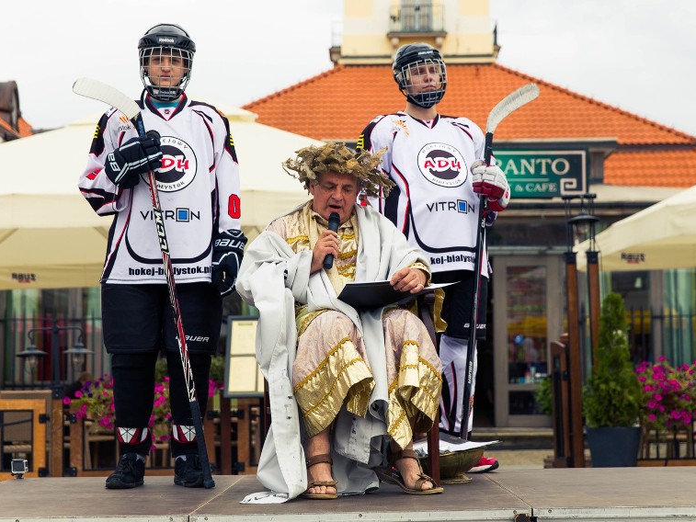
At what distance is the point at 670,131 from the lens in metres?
17.5

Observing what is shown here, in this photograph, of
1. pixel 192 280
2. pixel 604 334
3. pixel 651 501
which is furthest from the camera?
pixel 604 334

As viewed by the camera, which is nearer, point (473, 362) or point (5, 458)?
point (473, 362)

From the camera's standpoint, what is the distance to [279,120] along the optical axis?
1790 centimetres

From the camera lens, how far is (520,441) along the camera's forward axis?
1309 centimetres

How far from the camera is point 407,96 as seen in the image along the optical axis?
5.11m

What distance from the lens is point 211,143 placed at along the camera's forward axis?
469 cm

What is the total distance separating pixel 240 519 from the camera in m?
3.60

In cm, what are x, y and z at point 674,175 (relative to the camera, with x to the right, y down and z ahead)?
(490, -129, 1676)

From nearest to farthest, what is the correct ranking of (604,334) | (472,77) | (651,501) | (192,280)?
1. (651,501)
2. (192,280)
3. (604,334)
4. (472,77)

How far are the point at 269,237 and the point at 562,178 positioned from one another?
379 centimetres

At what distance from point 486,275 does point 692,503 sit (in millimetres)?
1690

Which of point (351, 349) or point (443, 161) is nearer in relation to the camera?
point (351, 349)

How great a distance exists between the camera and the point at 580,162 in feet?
25.6

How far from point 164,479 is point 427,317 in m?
1.54

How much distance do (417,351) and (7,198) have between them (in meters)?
3.65

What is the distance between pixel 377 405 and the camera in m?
4.11

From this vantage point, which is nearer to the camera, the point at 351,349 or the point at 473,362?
the point at 351,349

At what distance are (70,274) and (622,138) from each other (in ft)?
32.6

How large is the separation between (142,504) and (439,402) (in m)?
1.13

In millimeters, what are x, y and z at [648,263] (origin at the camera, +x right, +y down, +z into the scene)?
(2861, 22, 10631)

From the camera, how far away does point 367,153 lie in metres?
4.48

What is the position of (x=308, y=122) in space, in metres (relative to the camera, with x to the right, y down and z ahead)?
(-0.63, -2.20, 17.76)
